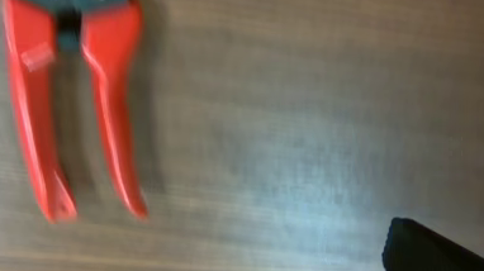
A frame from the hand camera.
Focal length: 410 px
Q1. What's the approach distance from the fingertips to the pliers located at (x=72, y=12), in meters?
A1. 0.079

Q2. Alignment to the pliers located at (x=72, y=12), two components please: lateral and vertical. (Unit: meters) Use signs: + is right and down.
A2. (-0.043, -0.033)

